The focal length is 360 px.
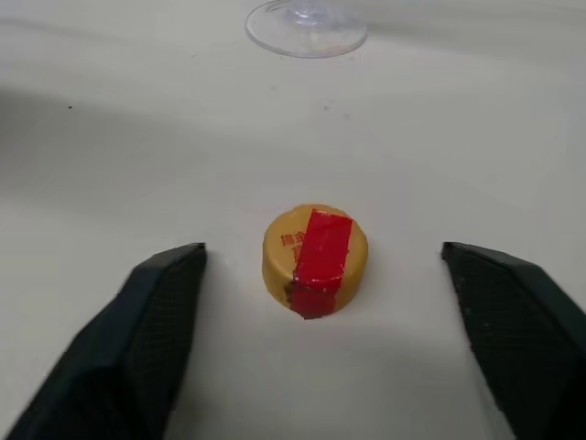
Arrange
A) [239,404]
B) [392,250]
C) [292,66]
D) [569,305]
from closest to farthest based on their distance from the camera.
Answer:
[569,305], [239,404], [392,250], [292,66]

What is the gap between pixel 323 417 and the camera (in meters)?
0.08

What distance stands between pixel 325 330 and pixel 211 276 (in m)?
0.04

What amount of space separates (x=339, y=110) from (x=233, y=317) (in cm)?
10.9

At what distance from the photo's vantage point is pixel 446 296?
3.94 inches

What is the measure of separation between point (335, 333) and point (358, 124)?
3.82 inches

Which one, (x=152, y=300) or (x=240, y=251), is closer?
(x=152, y=300)

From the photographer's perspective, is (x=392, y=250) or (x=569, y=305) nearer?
(x=569, y=305)

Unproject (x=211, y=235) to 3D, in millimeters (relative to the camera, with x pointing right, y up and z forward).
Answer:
(-24, -6, 114)

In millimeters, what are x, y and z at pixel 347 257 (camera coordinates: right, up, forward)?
(15, -10, 91)

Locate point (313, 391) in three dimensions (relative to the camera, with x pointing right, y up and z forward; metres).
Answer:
(0.006, -0.042, 0.087)

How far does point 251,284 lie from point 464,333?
0.06 meters

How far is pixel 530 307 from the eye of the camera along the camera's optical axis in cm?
6.7

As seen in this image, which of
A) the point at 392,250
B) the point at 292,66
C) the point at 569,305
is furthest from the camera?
the point at 292,66

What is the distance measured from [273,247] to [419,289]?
0.04 metres

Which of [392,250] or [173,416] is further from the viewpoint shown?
[392,250]

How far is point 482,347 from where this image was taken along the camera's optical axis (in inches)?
3.16

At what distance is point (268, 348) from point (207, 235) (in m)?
0.04

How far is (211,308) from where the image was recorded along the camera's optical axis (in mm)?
100

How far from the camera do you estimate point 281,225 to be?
0.10 meters

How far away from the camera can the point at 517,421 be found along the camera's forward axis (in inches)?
2.74

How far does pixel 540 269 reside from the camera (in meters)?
0.07

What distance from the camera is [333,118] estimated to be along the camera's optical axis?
162 millimetres
